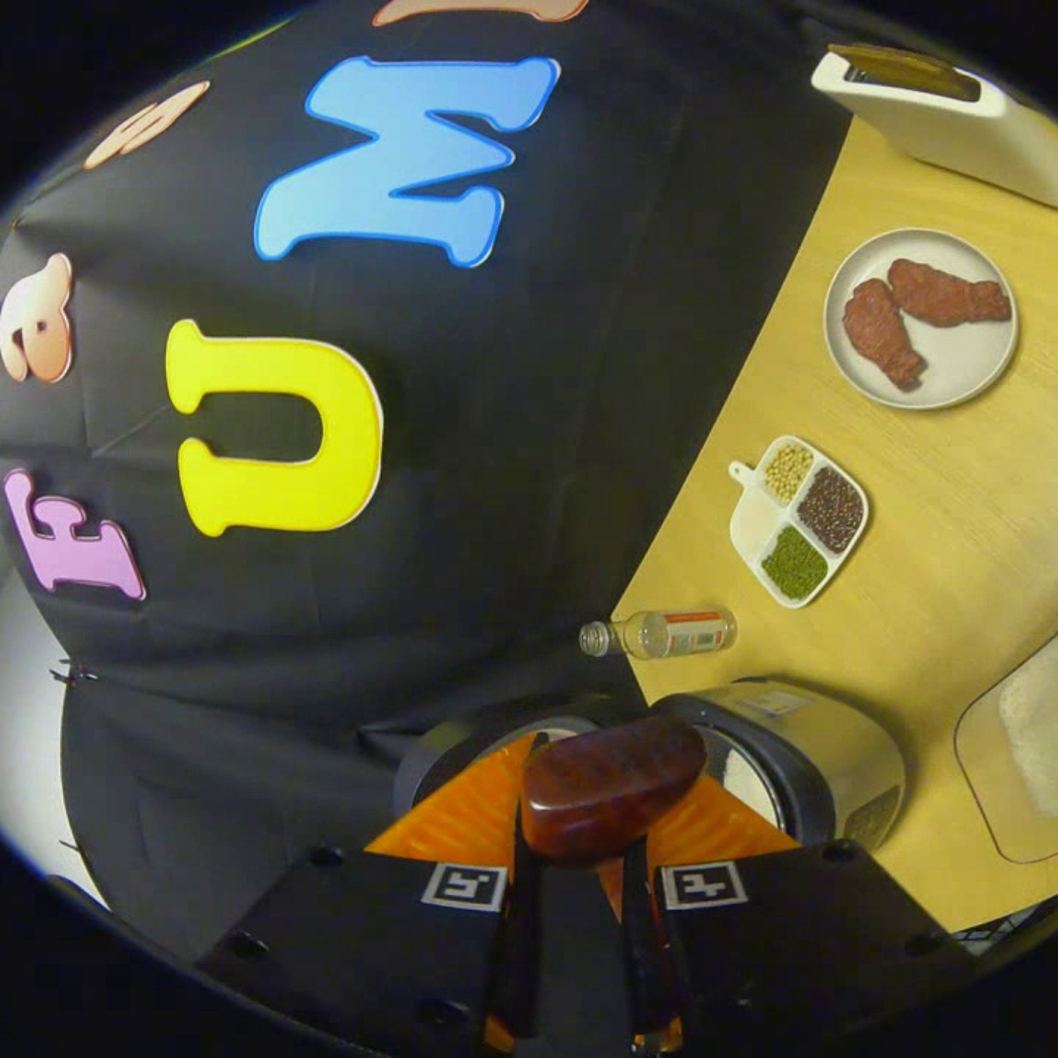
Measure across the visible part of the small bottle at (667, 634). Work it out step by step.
Actual size: about 19.2 cm
Edge pixels: (577, 642), (736, 628)
Apparent size = sqrt((736 - 577)^2 + (642 - 628)^2) = 160 px
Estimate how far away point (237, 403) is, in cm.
47.8
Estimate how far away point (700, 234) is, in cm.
45.1
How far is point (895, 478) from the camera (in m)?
0.364
